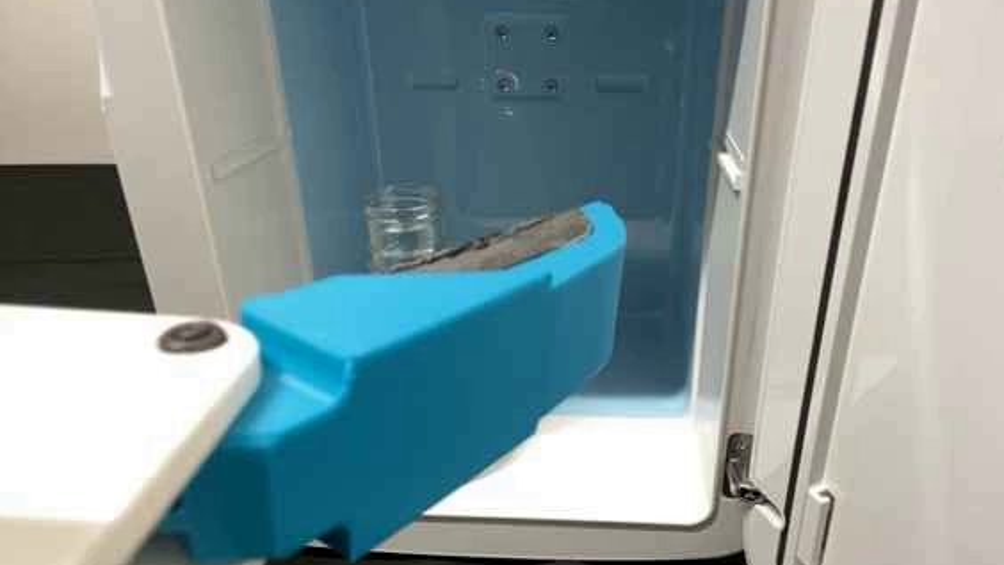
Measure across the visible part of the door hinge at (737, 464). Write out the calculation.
True span ≈ 2.9 cm
Edges: (731, 436), (746, 502)
Span in the image = √((746 − 731)² + (502 − 436)²) = 68 px
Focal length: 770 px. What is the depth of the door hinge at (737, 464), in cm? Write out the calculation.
Depth = focal length × true span / span in the image = 770 × 2.9 / 68 = 32.8 cm
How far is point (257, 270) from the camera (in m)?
0.353
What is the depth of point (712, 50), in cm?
46.0
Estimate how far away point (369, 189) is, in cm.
48.8
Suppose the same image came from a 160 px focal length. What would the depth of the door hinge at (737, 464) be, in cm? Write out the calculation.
Depth = focal length × true span / span in the image = 160 × 2.9 / 68 = 6.8 cm
